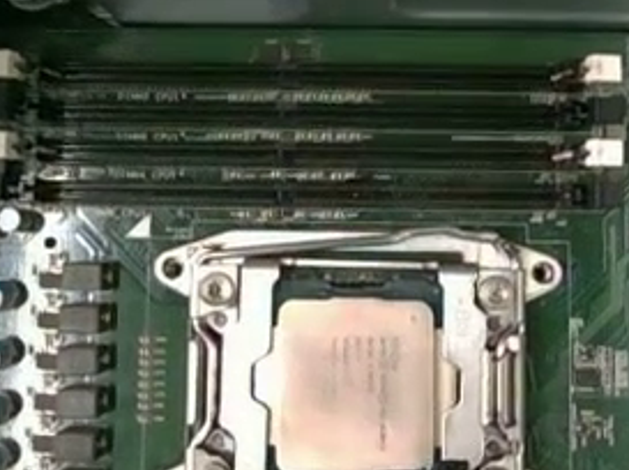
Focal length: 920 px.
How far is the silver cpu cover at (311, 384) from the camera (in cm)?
22.6
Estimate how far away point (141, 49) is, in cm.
24.0
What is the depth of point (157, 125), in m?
0.235
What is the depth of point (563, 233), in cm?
23.4
